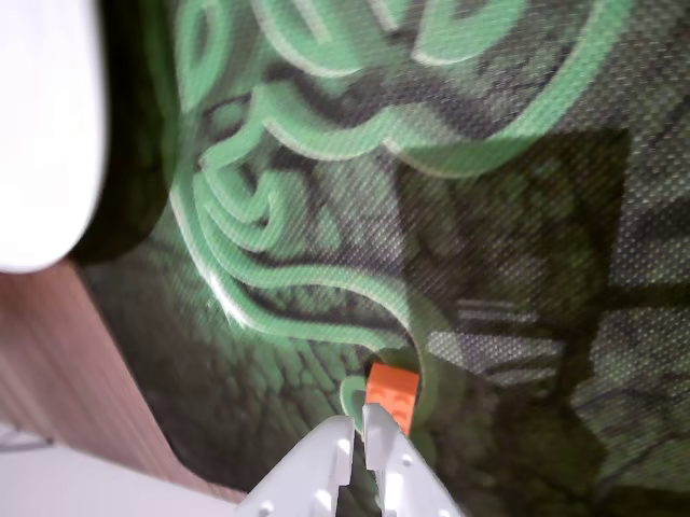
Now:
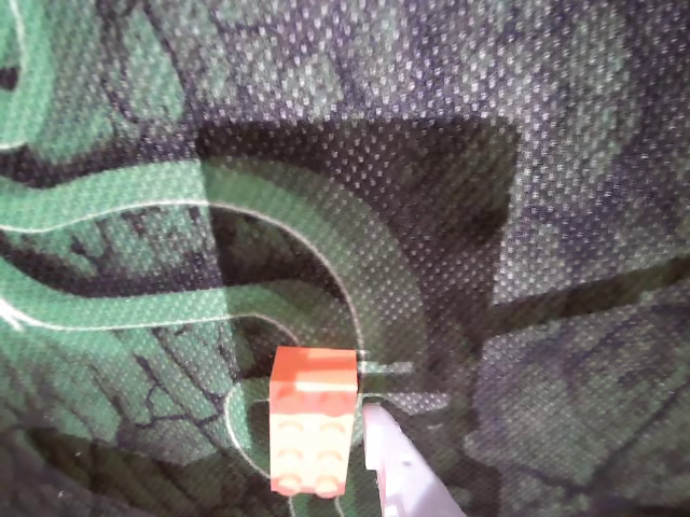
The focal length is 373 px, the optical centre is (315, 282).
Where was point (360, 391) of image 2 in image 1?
[419, 397]
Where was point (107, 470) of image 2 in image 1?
[271, 406]
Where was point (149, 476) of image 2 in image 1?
[293, 416]
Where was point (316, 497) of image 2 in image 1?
hidden
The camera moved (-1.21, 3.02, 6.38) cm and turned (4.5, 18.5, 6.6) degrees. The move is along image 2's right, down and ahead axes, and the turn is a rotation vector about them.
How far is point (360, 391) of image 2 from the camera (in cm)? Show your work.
In image 1: (419, 397)
Lens distortion: small
Without the rotation = (419, 397) rotated by (-4.5, -18.5, -6.6) degrees = (311, 419)
Disparity in x = 311 − 360 = -49 px
Pixels from centre = 311 − 315 = -4 px
Depth = (focal length × move right − pixels from centre × move ahead) / disparity = (373 × (-1.21) − (-4) × 6.38) / (-49) = (-451.33 − (-25.52)) / (-49) = -425.81 / (-49) = 8.7 cm
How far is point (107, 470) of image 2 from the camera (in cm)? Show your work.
In image 1: (271, 406)
Lens distortion: small
Without the rotation = (271, 406) rotated by (-4.5, -18.5, -6.6) degrees = (155, 465)
Disparity in x = 155 − 107 = 48 px
Pixels from centre = 155 − 315 = -160 px
Depth = (focal length × move right − pixels from centre × move ahead) / disparity = (373 × (-1.21) − (-160) × 6.38) / 48 = (-451.33 − (-1020.8)) / 48 = 569.47 / 48 = 11.9 cm
